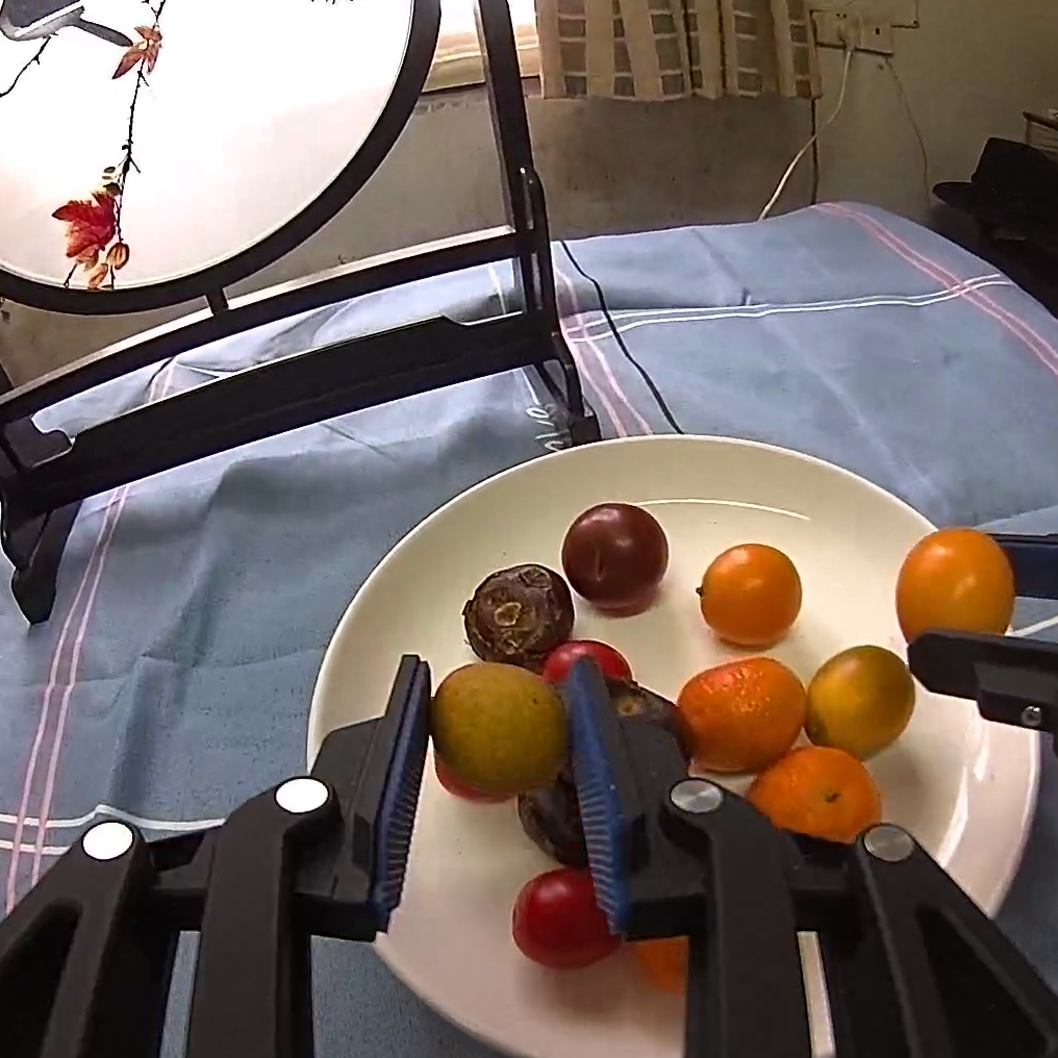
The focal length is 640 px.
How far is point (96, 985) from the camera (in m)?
0.040
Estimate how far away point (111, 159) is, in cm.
23.5
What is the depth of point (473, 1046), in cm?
14.5
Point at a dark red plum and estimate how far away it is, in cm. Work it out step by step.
Position in the image: (613, 558)
Endpoints: (593, 608), (635, 505)
Apparent size = sqrt((635 - 593)**2 + (608 - 505)**2) = 111 px
Real size ~ 4.3 cm
Distance from the camera = focal length * real size / apparent size = 640 * 4.3 / 111 = 24.8 cm
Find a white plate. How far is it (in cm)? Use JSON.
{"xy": [723, 472], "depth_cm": 27.5}
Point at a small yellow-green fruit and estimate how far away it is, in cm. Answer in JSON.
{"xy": [500, 740], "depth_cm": 10.4}
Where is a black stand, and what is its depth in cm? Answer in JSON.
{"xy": [255, 376], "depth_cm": 33.8}
